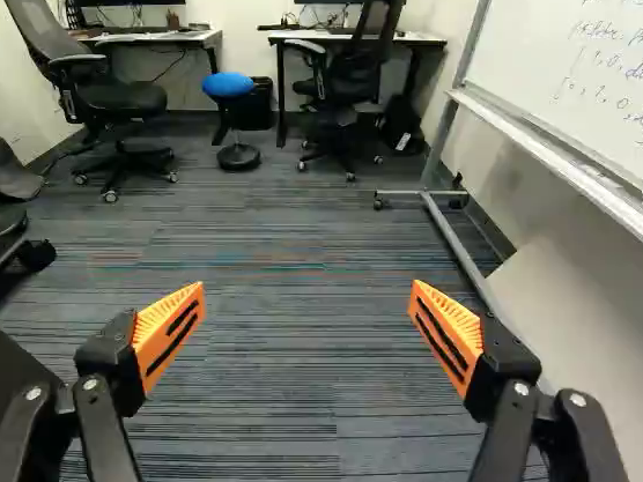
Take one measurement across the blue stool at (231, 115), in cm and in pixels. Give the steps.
Actual size: about 60.6 cm
Edges: (227, 72), (236, 169)
Size in the image = sqrt((236 - 227)^2 + (169 - 72)^2) = 97 px
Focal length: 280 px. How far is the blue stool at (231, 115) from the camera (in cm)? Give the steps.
Depth = focal length * actual size / size in the image = 280 * 60.6 / 97 = 174.9 cm
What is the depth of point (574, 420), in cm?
9.0
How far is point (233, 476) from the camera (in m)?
0.755
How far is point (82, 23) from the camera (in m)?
2.188
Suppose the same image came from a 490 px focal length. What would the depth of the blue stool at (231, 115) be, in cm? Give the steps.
Depth = focal length * actual size / size in the image = 490 * 60.6 / 97 = 306.1 cm
